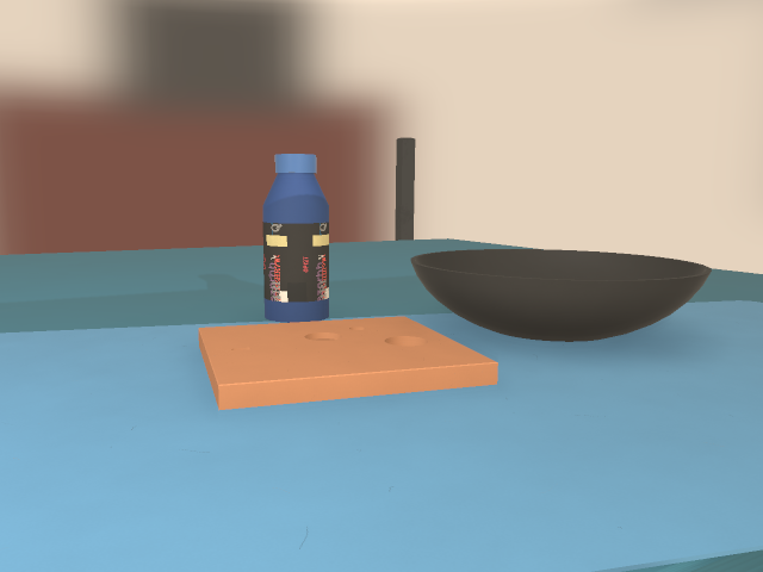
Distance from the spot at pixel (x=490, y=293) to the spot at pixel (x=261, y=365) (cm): 14.5
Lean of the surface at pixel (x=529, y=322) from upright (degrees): 51
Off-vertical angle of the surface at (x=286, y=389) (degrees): 0
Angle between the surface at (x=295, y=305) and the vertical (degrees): 1
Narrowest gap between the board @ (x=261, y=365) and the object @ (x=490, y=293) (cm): 2.3
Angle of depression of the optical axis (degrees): 8
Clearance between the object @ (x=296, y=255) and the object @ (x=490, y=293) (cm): 6.1
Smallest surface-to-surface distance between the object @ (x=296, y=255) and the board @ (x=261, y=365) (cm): 5.1
